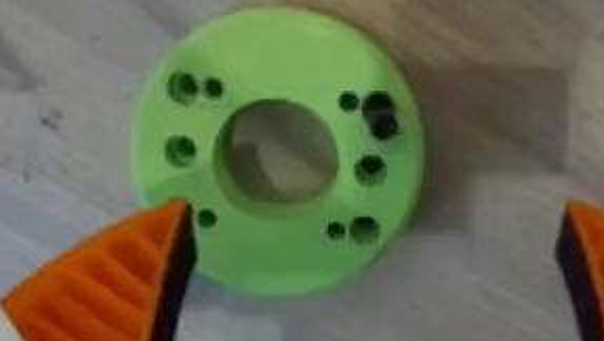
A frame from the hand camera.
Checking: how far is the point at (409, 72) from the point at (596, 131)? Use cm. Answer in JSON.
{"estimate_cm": 6.3}
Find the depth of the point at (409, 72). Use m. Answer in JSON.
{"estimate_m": 0.241}
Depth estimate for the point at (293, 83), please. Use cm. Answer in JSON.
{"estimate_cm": 22.6}
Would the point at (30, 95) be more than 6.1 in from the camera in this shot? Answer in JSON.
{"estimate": true}
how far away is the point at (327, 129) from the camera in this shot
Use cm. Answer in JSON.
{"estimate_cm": 24.6}
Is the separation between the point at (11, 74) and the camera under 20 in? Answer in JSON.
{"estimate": true}
